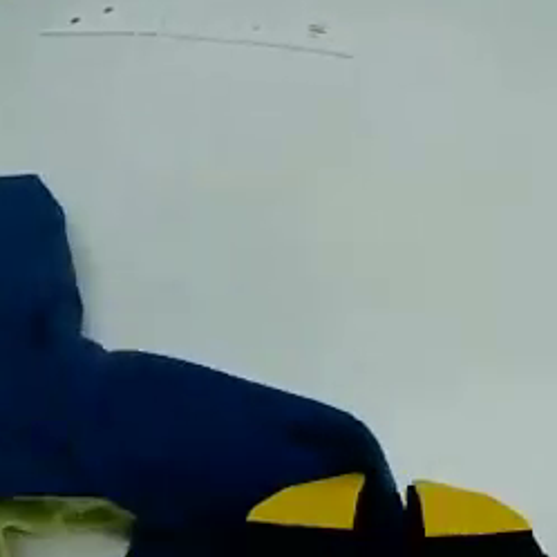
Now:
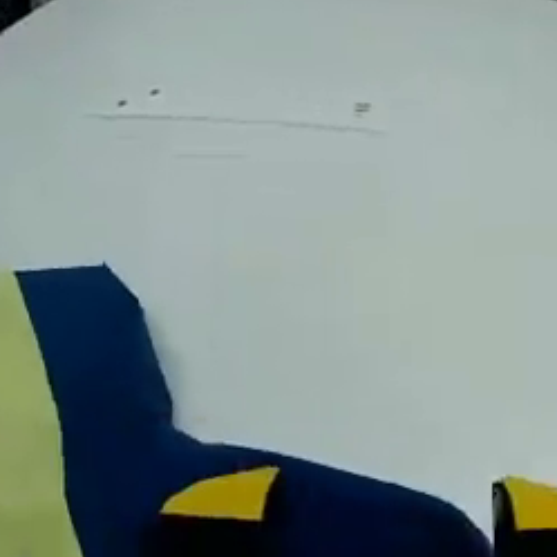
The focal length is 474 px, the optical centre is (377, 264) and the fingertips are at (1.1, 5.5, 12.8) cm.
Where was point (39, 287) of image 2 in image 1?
out of view
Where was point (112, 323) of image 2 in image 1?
[34, 230]
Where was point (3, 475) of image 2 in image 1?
out of view
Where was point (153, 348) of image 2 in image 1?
[71, 256]
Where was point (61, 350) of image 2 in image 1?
out of view
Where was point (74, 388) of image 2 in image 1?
out of view
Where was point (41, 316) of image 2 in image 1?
out of view
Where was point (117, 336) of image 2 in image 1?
[36, 243]
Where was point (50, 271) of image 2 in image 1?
out of view
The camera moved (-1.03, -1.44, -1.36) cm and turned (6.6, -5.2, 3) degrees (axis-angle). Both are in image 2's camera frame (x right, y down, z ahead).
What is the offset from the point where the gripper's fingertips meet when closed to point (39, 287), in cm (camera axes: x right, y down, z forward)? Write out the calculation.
Match in image 1: out of view, so can't triangulate
Estimated depth ≈ 21.7 cm
Right of the camera ≈ -19.1 cm
Down from the camera ≈ 1.3 cm
Offset = (right, down, depth) - fingertips = (-19.1, 1.3, 21.7) - (1.1, 5.5, 12.8) = (-20.2, -4.2, 8.9) cm
Between the fingers? no
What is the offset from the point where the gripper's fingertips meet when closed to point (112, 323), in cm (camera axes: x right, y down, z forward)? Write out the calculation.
Match in image 1: (34, 230)
Lens distortion: too large to triangulate
Estimated depth ≈ 20.7 cm
Right of the camera ≈ -13.1 cm
Down from the camera ≈ 2.9 cm
Offset = (right, down, depth) - fingertips = (-13.1, 2.9, 20.7) - (1.1, 5.5, 12.8) = (-14.2, -2.6, 7.9) cm
Between the fingers? no
